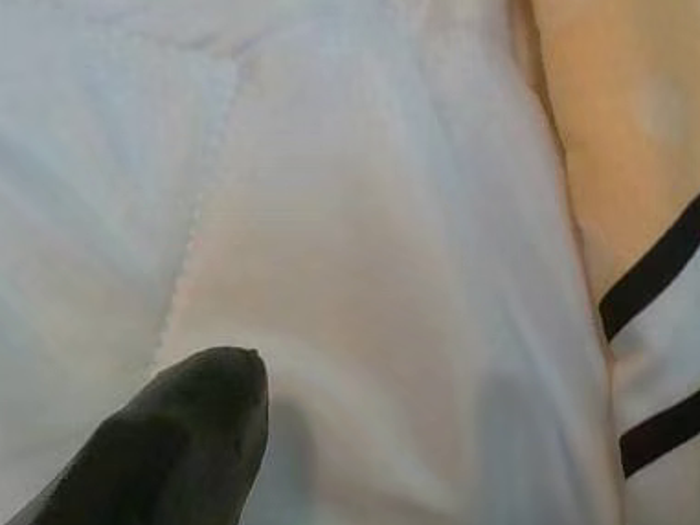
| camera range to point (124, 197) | 13 centimeters |
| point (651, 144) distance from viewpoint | 12 centimeters |
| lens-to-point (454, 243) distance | 13 centimeters |
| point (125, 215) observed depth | 13 centimeters |
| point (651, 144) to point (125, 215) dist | 9 centimeters |
